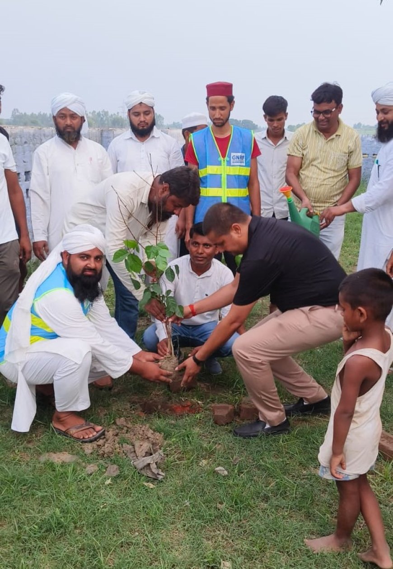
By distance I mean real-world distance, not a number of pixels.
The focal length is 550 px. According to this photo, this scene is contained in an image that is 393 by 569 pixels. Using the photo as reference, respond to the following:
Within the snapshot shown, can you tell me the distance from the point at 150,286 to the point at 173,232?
54.9 inches

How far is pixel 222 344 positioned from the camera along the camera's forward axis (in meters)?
3.72

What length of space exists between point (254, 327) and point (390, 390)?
145 cm

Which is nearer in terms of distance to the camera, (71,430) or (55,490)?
(55,490)

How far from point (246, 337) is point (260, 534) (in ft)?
3.90

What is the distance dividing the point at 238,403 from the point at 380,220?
1930 mm

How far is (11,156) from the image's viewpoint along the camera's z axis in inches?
177

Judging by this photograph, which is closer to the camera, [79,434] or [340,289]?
[340,289]

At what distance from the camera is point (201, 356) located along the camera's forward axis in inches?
149

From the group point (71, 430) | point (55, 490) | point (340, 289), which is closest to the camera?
point (340, 289)

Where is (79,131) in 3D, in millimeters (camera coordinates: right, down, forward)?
(-1038, -1360, 4871)

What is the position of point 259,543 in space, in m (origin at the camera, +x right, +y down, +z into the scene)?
(0.31, 1.29, 2.73)

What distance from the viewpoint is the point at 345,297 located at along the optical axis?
8.18 feet

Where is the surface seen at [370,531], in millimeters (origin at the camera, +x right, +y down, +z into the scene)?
(812, 1155, 2570)

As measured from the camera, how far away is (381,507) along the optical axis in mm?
3000

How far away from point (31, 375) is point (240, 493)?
1.55m

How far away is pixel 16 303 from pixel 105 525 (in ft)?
5.27

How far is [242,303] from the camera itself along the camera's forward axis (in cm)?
348

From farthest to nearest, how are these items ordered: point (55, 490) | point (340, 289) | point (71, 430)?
point (71, 430), point (55, 490), point (340, 289)

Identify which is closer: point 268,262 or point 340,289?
point 340,289

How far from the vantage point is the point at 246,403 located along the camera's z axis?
3963 millimetres

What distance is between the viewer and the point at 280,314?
3756mm

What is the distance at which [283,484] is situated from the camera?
3168 millimetres
